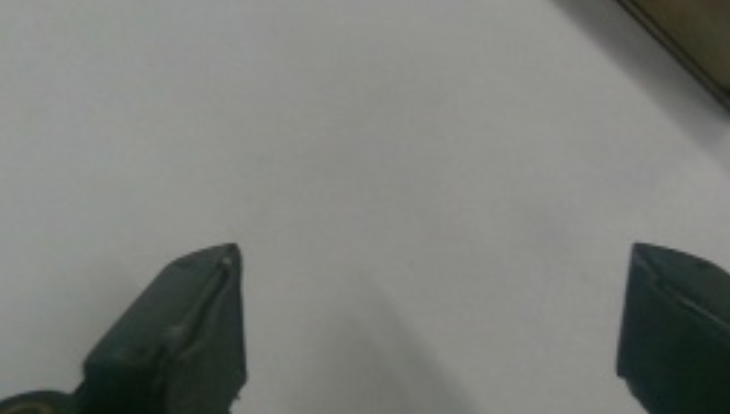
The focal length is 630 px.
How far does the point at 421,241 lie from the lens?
155 millimetres

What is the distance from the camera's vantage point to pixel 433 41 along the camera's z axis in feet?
0.608

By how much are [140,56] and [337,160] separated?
0.055 m

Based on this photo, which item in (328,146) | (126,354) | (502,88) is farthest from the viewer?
(502,88)

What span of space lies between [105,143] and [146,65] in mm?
24

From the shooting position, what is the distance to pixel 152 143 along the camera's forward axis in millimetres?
150

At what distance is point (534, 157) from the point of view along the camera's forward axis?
0.573 ft

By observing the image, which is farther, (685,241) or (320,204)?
(685,241)

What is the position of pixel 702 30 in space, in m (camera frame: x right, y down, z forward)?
(0.105, -0.055, 0.197)

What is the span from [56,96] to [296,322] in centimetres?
7.7

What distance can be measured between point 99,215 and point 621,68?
6.20 inches

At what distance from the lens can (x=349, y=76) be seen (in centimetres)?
17.2

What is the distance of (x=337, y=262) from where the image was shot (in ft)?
0.485

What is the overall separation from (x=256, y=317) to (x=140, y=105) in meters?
0.059

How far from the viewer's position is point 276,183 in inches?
6.02

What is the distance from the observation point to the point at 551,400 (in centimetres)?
14.5

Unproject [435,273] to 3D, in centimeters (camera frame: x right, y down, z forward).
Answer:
(1.7, 1.6, 15.2)

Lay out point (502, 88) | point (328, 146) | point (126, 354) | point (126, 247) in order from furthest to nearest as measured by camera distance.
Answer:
point (502, 88) → point (328, 146) → point (126, 247) → point (126, 354)

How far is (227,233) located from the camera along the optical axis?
0.475 feet

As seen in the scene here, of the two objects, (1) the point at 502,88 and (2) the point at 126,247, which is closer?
(2) the point at 126,247

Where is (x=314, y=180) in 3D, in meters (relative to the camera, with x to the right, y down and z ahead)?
(-0.012, -0.006, 0.156)

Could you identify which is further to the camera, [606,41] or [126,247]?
[606,41]
